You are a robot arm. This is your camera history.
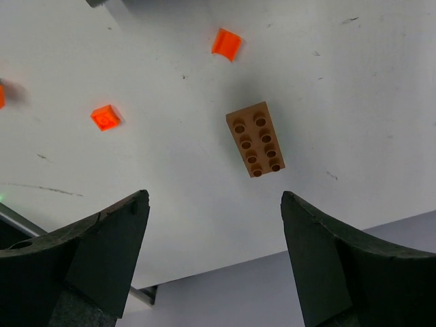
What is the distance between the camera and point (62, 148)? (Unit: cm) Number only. 24.0
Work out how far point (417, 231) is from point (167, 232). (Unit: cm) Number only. 32.8
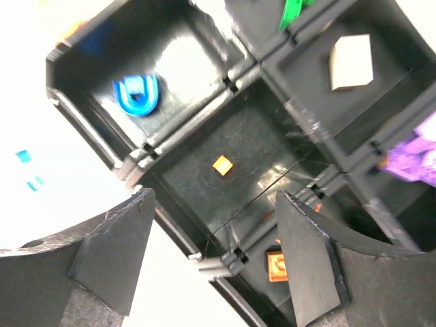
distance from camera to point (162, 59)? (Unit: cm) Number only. 30.0
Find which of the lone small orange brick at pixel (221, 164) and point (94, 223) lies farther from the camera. lone small orange brick at pixel (221, 164)
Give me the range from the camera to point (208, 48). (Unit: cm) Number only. 29.6
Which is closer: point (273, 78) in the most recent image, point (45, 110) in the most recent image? point (273, 78) in the most recent image
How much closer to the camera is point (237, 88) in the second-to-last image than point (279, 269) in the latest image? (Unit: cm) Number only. 9.8
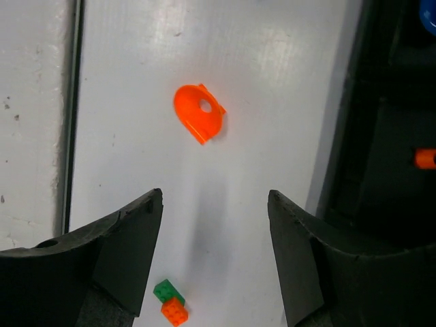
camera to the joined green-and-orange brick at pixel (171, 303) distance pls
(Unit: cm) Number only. 26.0
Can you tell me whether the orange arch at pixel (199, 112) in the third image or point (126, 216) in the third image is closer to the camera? point (126, 216) in the third image
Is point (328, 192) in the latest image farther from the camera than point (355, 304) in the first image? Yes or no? Yes.
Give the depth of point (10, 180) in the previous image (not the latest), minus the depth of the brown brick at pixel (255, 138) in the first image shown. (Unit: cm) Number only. 9.5
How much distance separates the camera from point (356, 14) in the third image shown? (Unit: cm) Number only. 22.0
